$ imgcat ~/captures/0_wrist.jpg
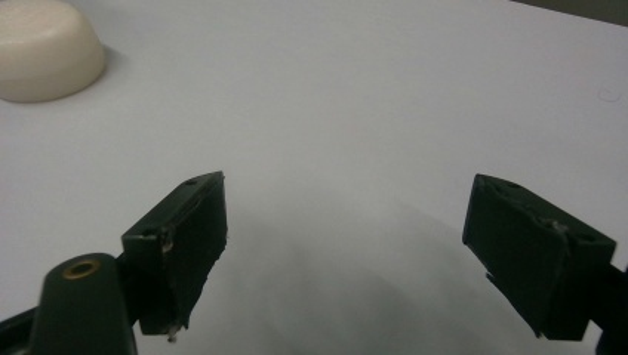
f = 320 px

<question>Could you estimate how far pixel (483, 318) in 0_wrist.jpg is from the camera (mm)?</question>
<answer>121</answer>
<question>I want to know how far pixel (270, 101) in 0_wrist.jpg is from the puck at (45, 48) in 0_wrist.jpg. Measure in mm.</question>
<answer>121</answer>
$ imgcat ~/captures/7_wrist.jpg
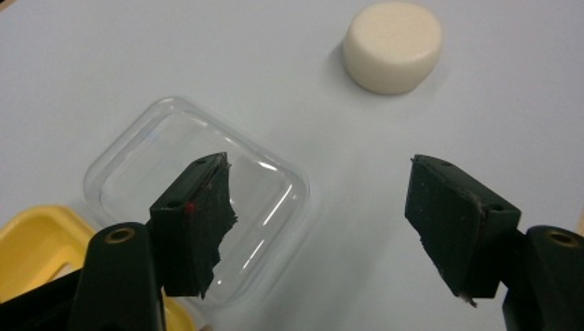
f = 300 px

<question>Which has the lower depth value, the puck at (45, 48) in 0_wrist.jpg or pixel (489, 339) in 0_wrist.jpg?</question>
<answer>pixel (489, 339) in 0_wrist.jpg</answer>
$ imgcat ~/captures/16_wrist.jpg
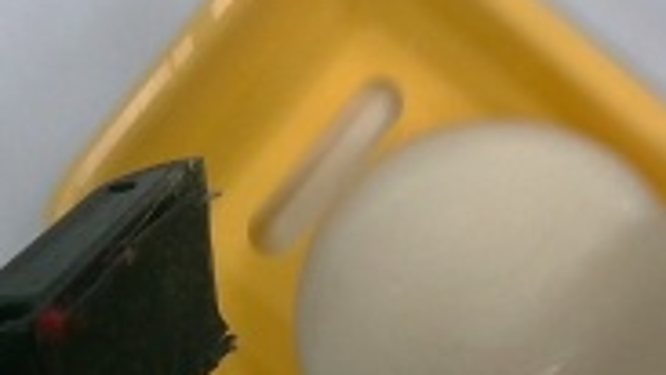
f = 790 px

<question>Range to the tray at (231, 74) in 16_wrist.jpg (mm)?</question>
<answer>149</answer>
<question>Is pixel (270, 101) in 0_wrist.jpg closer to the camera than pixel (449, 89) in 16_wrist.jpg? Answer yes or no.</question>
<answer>no</answer>
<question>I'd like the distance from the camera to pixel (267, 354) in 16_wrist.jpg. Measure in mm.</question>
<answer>166</answer>
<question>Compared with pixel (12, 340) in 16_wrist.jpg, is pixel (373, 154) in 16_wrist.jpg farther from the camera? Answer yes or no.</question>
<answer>yes</answer>
